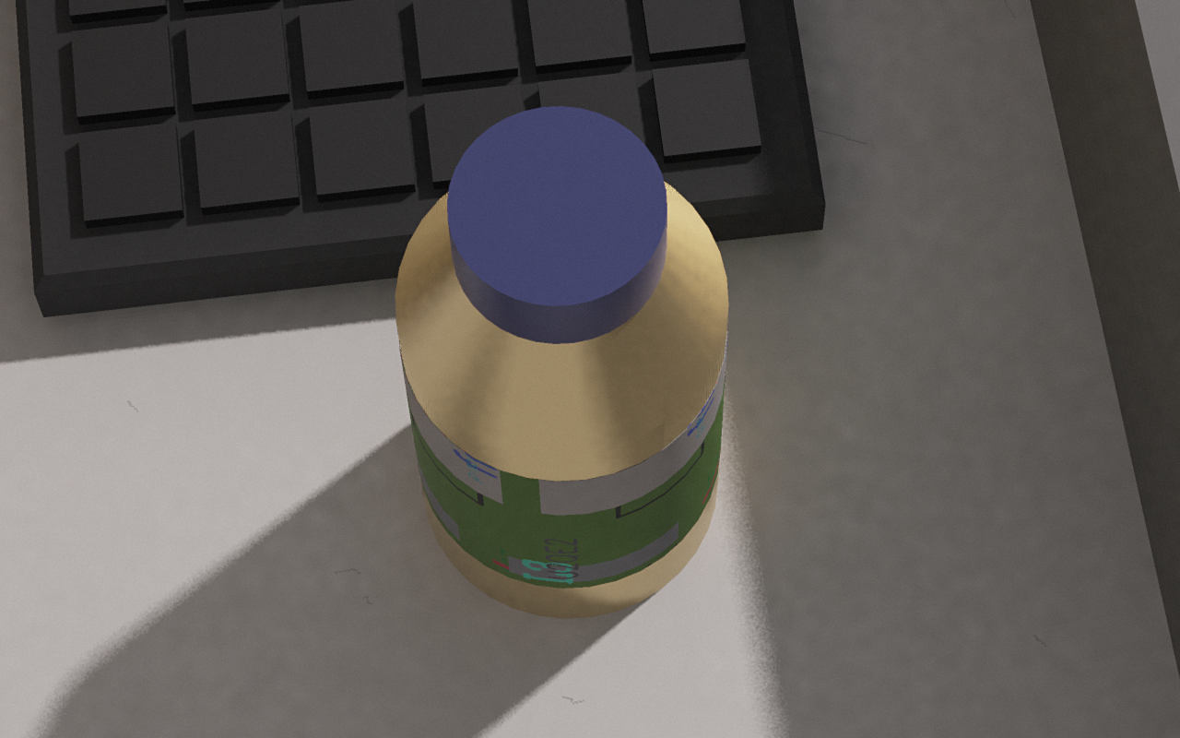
[request] how far away is the bottle @ [564, 366] from point [213, 138]
In inches, please.
[reply] roughly 4.5 inches
[request] Tell me if point [735, 354] is nearer to the camera than 50 inches. Answer yes or no.
[reply] yes
[request] Is the bottle @ [564, 366] less than 40 inches from the camera? Answer yes or no.
[reply] yes
[request] Is point [84, 83] less than 15 inches out from the lens? Answer yes or no.
[reply] no
[request] Say the depth of point [546, 227]. In inches, please.
[reply] roughly 19.1 inches
[request] How far does point [213, 138] lie from the point of view of this shot? In inches, please.
[reply] roughly 23.2 inches
